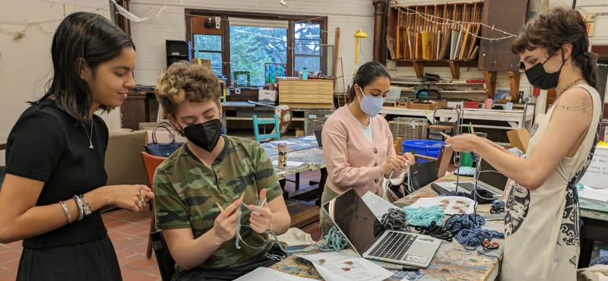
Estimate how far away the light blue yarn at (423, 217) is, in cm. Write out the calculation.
Edge pixels: (405, 216), (444, 215)
Real size ≈ 18.9 cm
Apparent size = sqrt((444 - 405)^2 + (216 - 215)^2) = 39 px
Focal length ≈ 400 px
Distance from the camera = focal length * real size / apparent size = 400 * 18.9 / 39 = 193.8 cm
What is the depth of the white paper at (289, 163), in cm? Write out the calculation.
Edge pixels: (272, 162), (303, 164)
Real size ≈ 27.1 cm
Apparent size = sqrt((303 - 272)^2 + (164 - 162)^2) = 31 px
Distance from the camera = focal length * real size / apparent size = 400 * 27.1 / 31 = 349.7 cm
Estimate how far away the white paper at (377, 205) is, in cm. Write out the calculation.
Edge pixels: (369, 191), (386, 213)
Real size ≈ 13.9 cm
Apparent size = sqrt((386 - 369)^2 + (213 - 191)^2) = 28 px
Distance from the camera = focal length * real size / apparent size = 400 * 13.9 / 28 = 198.6 cm
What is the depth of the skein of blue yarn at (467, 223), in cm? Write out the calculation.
Edge pixels: (445, 227), (483, 217)
Real size ≈ 18.5 cm
Apparent size = sqrt((483 - 445)^2 + (227 - 217)^2) = 39 px
Distance from the camera = focal length * real size / apparent size = 400 * 18.5 / 39 = 189.7 cm
